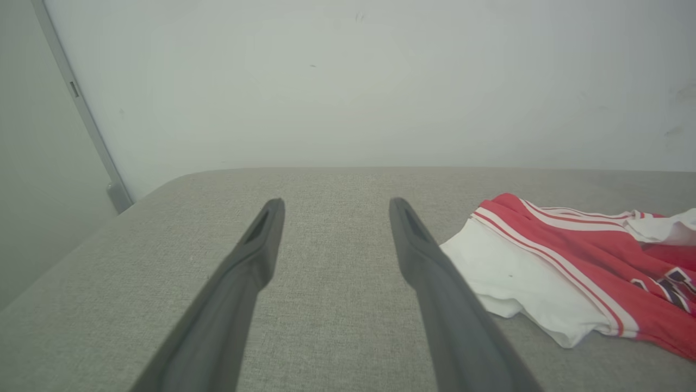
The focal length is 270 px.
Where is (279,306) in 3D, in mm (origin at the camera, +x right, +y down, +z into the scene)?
(-56, 104, 232)

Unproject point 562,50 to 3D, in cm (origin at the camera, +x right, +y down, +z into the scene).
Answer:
(45.6, -28.5, 53.0)

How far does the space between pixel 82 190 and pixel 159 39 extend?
442 mm

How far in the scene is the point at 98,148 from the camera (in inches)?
27.91

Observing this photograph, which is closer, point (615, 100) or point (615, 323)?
point (615, 323)

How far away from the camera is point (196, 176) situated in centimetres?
50.3

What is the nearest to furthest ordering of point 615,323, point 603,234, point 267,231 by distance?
point 267,231 < point 615,323 < point 603,234

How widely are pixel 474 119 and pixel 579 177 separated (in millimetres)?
257

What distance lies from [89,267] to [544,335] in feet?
1.50

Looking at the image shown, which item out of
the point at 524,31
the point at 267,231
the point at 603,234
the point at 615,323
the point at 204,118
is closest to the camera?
the point at 267,231

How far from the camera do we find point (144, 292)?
0.837 ft

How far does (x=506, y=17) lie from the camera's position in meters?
0.51

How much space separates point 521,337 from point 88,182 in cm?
96.3

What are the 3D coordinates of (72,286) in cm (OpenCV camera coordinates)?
(-29.0, 10.6, 27.1)

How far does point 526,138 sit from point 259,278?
731mm

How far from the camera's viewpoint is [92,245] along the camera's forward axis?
340mm

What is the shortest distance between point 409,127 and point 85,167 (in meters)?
0.84

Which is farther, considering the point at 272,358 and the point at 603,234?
the point at 603,234

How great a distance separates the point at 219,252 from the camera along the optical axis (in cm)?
29.4

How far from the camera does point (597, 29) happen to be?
0.51 m

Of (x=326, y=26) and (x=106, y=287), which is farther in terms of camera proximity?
(x=326, y=26)

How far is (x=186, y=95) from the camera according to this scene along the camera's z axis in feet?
2.12

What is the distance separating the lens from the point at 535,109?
0.59 meters
